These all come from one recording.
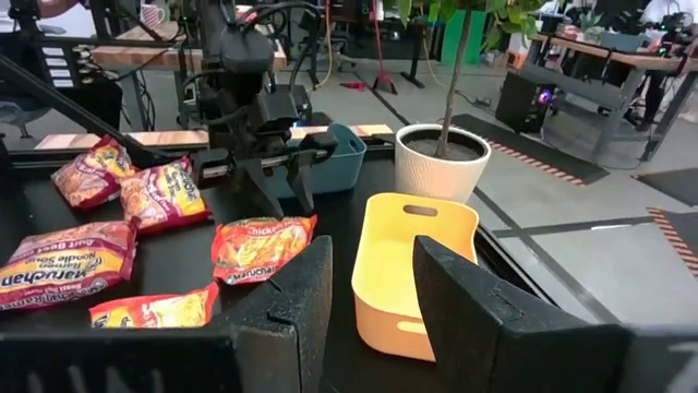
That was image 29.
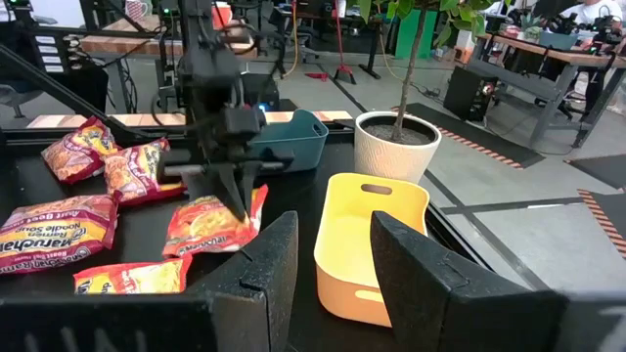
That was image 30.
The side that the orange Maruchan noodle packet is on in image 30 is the left.
